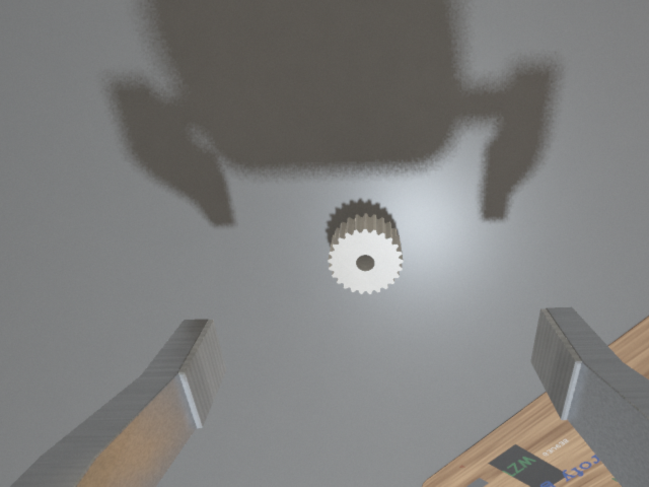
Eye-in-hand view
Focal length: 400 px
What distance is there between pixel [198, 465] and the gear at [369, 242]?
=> Approximately 0.217 m.
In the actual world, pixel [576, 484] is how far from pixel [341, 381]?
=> Best guess: 0.180 m.
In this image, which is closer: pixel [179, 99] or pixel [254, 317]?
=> Closer: pixel [179, 99]
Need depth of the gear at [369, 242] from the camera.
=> Roughly 0.171 m.
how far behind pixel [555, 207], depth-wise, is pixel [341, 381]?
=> It's 0.062 m farther away.
